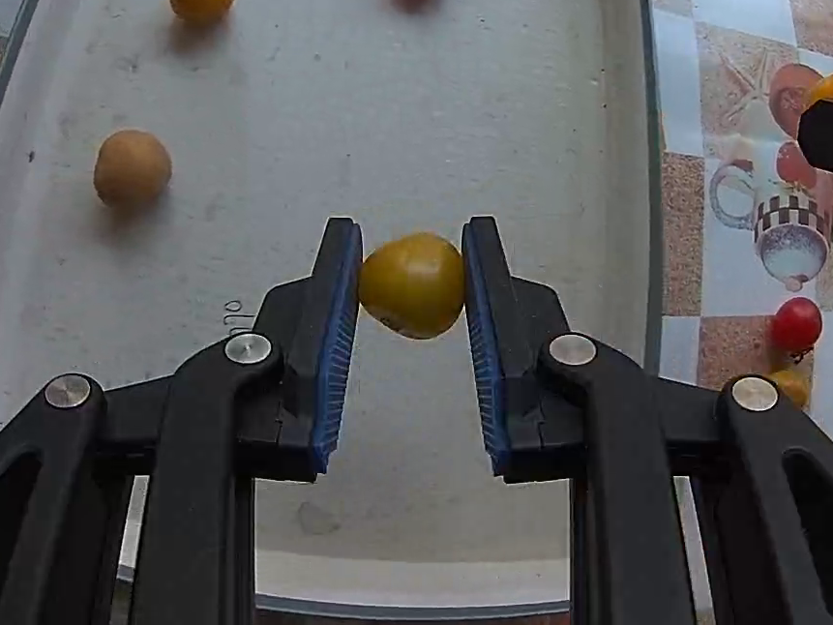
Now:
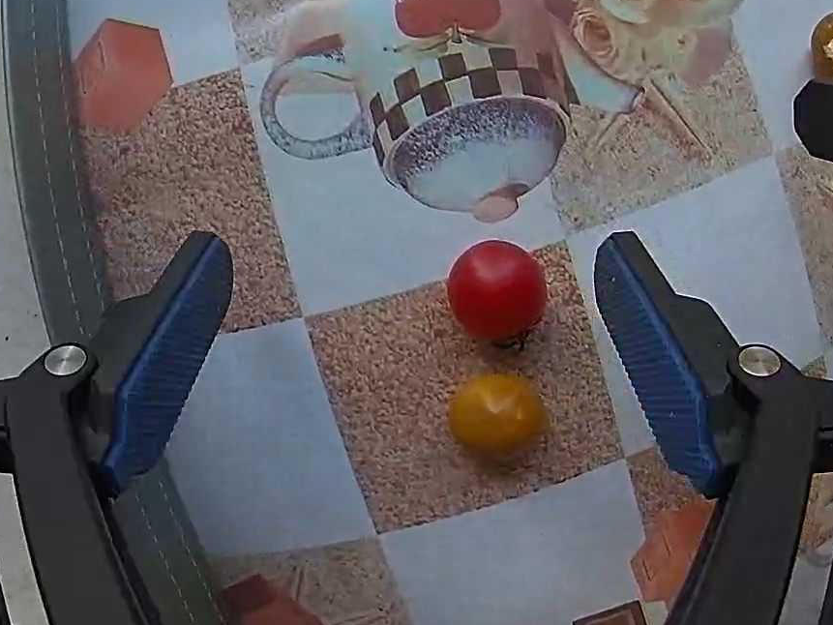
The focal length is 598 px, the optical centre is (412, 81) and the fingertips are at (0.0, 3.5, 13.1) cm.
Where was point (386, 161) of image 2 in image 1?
[758, 240]
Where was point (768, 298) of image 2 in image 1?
out of view
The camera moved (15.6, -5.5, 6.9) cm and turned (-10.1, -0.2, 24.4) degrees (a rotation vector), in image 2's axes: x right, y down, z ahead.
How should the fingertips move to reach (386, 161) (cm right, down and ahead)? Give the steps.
In image 1: (758, 240)
Lens distortion: too large to triangulate
Depth by eye ~ 14.2 cm
Right of the camera = (x - centre x) * depth / focal length = (386 - 412) * 14.2 / 598 = -0.6 cm
Down from the camera = (y - centre y) * depth / focal length = (161 - 81) * 14.2 / 598 = 1.9 cm
From the fingertips = (right, down, depth) - fingertips = (-0.6, 1.9, 14.2) - (0.0, 3.5, 13.1) = (-0.6, -1.6, 1.1) cm
Between the fingers? no
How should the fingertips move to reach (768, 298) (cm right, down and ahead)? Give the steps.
In image 1: out of view, so can't triangulate
Depth by eye ~ 13.3 cm
Right of the camera ~ 9.6 cm
Down from the camera ~ 5.9 cm
From the fingertips = (right, down, depth) - fingertips = (9.6, 5.9, 13.3) - (0.0, 3.5, 13.1) = (9.6, 2.4, 0.2) cm
Between the fingers? no
